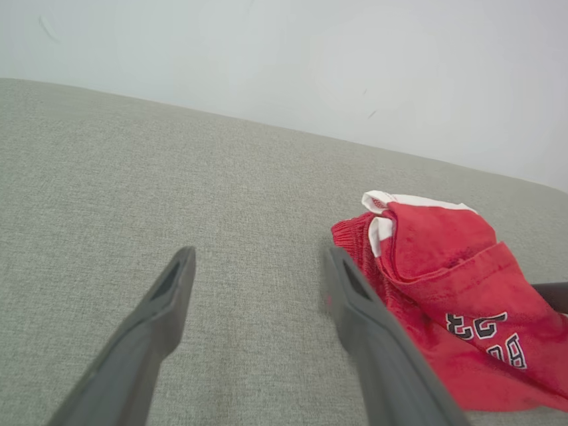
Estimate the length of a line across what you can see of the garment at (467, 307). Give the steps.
Actual size ≈ 18.8 cm
Endpoints: (365, 193), (557, 408)
Apparent size = √((557 − 365)² + (408 − 193)²) = 288 px
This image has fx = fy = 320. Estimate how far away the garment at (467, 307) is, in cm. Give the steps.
Depth = focal length × actual size ÷ apparent size = 320 × 18.8 ÷ 288 = 20.9 cm
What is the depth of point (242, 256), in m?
0.235
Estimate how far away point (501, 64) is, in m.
0.555
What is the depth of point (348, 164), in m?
0.385
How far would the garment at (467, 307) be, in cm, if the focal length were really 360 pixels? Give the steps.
Depth = focal length × actual size ÷ apparent size = 360 × 18.8 ÷ 288 = 23.5 cm
